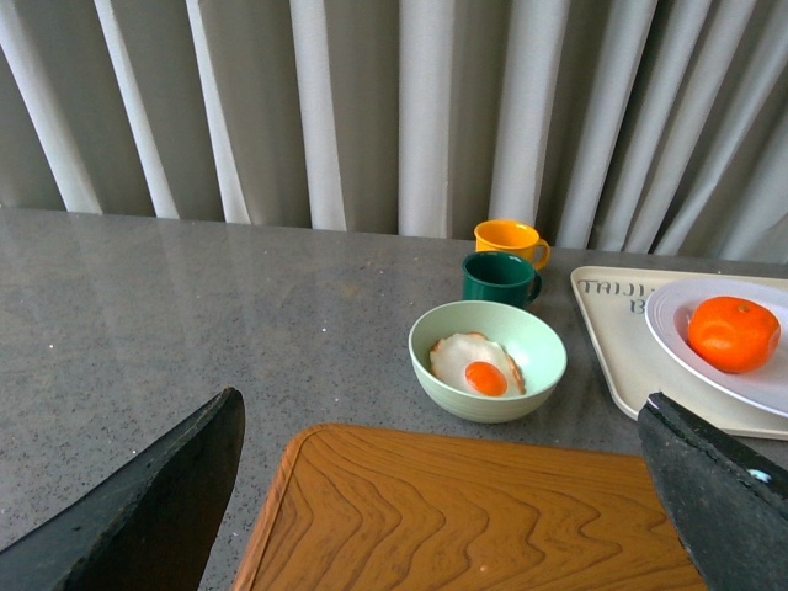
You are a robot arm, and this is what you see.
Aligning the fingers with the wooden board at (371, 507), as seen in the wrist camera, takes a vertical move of 21.4 cm down.
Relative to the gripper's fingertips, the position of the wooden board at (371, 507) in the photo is lower.
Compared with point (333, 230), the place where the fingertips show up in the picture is lower.
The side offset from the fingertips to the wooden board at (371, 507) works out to 2.3 cm to the left.
